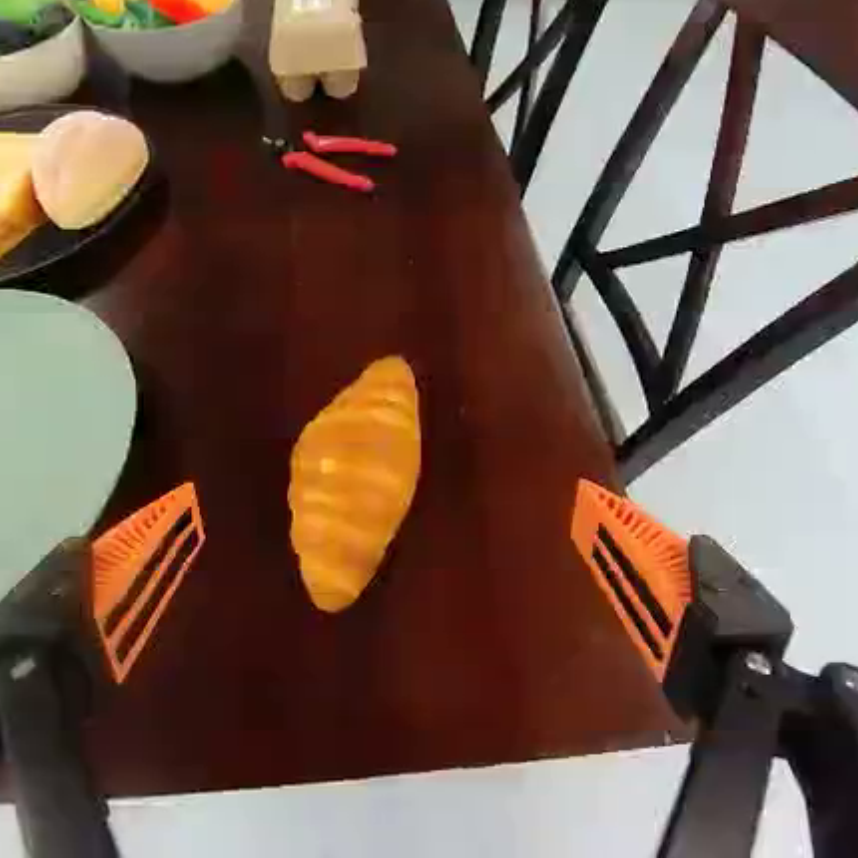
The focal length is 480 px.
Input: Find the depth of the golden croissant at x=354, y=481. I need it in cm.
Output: about 22.7 cm
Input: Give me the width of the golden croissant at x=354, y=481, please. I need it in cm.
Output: about 6.2 cm
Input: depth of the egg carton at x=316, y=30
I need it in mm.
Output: about 436 mm
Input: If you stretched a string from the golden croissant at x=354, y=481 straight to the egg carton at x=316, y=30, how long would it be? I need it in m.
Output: about 0.440 m
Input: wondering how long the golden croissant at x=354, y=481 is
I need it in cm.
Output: about 11.4 cm
